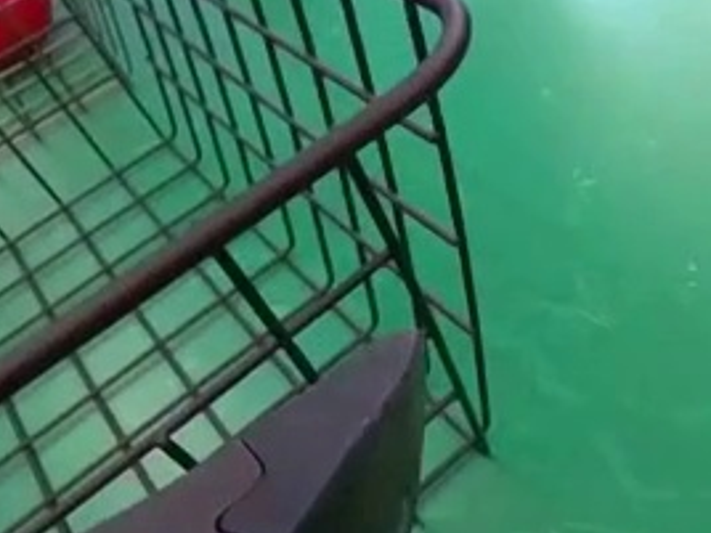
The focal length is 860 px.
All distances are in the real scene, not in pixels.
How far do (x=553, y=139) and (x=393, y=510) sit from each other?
0.802 ft

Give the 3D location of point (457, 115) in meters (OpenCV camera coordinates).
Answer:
(0.042, -0.061, 0.345)

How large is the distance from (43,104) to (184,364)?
0.232m

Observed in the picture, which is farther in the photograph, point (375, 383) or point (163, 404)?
point (163, 404)

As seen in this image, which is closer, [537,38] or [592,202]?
[592,202]

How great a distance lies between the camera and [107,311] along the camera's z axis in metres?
0.128

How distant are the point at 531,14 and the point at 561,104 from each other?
71 mm

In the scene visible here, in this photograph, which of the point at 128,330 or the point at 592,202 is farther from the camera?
the point at 128,330

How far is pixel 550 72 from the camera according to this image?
0.341 meters

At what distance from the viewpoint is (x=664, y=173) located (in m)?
0.278

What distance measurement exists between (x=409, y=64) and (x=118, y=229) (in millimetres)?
140

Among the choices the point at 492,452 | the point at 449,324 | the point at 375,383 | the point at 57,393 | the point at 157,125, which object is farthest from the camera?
the point at 157,125

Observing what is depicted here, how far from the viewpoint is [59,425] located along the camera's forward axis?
310 millimetres

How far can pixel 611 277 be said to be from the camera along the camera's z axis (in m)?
0.258

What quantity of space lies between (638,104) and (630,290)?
0.299ft

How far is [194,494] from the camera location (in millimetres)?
69

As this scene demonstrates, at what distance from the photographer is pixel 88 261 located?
0.370 meters

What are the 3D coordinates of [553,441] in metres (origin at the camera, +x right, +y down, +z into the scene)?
(0.053, 0.047, 0.228)

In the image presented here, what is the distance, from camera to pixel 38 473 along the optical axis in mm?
295

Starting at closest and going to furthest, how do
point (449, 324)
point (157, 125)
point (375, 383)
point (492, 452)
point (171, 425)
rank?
point (375, 383), point (171, 425), point (492, 452), point (449, 324), point (157, 125)

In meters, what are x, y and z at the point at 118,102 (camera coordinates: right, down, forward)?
(-0.114, -0.082, 0.454)

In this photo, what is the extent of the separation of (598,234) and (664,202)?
25mm

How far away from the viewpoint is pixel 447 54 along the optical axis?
0.459ft
